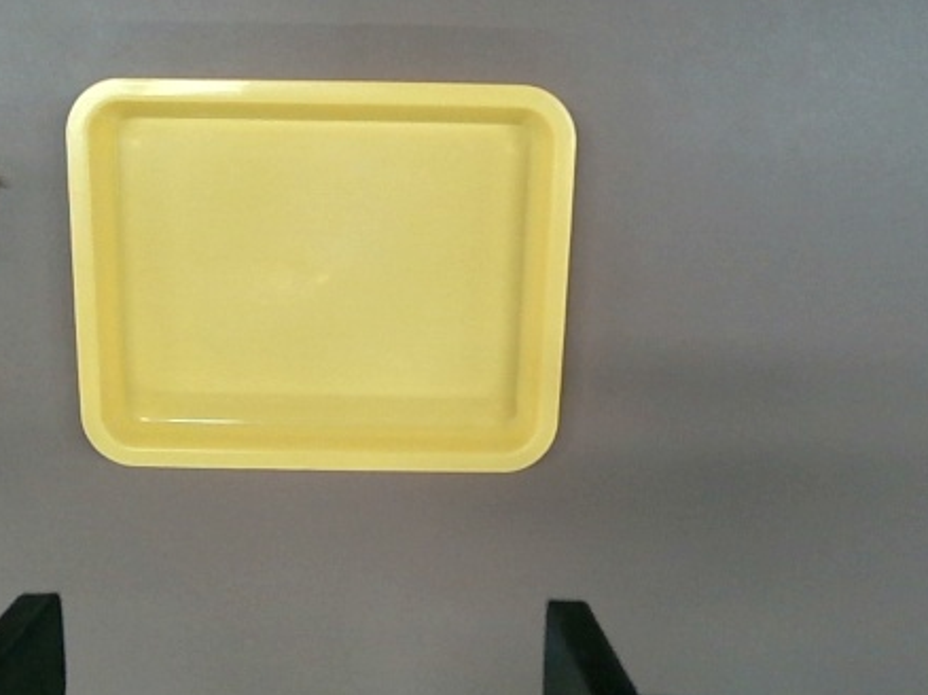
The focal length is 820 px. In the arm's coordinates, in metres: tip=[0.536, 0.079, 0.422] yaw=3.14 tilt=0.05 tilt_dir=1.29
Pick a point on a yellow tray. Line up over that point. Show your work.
Yellow tray: at (323, 268)
Going straight down, the gripper lands at: (355, 302)
Gap right in the picture ≈ -0.022 m
Gap up in the picture ≈ 0.026 m
Picture right, in the arm's axes = (cos(yaw), sin(yaw)) = (cos(3.14), sin(3.14)) = (-1.000, 0.002)
Picture up, in the arm's axes = (-sin(yaw), cos(yaw)) = (-0.002, -1.000)
Move = gap right · picture right + gap up · picture up = -0.022 · (-1.000, 0.002) + 0.026 · (-0.002, -1.000) = (0.022, -0.026) m
Goal = tip + move = (0.536, 0.079) + (0.022, -0.026) = (0.558, 0.053) m
Length of the move = √(0.022² + (-0.026)²) = 0.034 m
Lined up already (within 0.02 m)? 0.034 ≥ 0.02, so no
